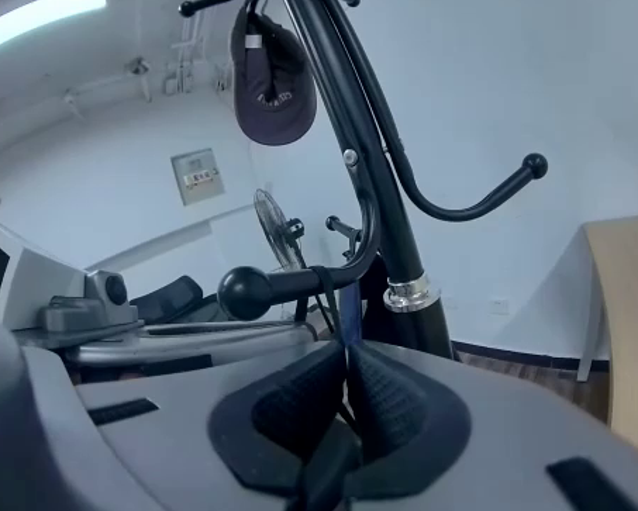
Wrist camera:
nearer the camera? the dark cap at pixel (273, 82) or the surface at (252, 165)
The dark cap at pixel (273, 82).
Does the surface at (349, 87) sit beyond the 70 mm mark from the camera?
Yes.
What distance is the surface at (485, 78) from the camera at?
Approximately 50 cm.
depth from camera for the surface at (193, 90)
Approximately 201 cm.
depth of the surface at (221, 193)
Approximately 230 cm.
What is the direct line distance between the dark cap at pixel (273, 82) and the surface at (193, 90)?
Approximately 275 cm.
